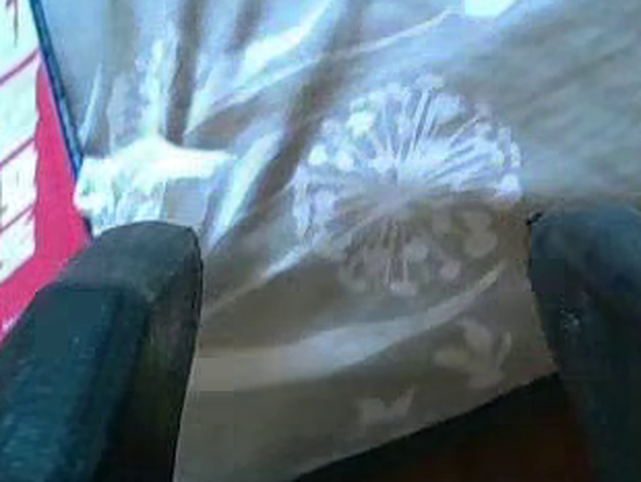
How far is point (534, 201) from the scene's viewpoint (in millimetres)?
303

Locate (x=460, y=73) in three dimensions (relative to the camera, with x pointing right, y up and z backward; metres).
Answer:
(0.053, 0.063, -0.311)

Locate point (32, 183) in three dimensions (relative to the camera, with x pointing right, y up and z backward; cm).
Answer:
(-10.3, 2.1, -30.4)

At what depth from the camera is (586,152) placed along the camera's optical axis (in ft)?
1.002

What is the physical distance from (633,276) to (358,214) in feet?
0.746

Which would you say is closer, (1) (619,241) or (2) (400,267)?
(1) (619,241)

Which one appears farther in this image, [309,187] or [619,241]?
[309,187]

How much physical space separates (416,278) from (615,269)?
226mm

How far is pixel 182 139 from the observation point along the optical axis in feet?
1.011

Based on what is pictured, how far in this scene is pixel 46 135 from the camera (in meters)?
0.310

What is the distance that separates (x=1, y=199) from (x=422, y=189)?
0.151 meters

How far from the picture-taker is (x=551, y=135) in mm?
306

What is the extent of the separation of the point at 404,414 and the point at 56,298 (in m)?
0.274

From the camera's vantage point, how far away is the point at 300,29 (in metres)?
0.321

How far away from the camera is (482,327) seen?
1.032 feet

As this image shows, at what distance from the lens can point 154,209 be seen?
0.913ft

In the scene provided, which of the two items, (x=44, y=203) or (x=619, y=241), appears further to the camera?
(x=44, y=203)

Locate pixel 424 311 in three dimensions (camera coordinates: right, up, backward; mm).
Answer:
(38, -26, -309)

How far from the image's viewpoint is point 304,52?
0.317m

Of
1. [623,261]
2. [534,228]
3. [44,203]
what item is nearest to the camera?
[623,261]

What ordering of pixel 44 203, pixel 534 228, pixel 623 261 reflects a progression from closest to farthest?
pixel 623 261 → pixel 534 228 → pixel 44 203

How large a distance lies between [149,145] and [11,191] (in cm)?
5.1

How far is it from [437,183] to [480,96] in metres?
0.038
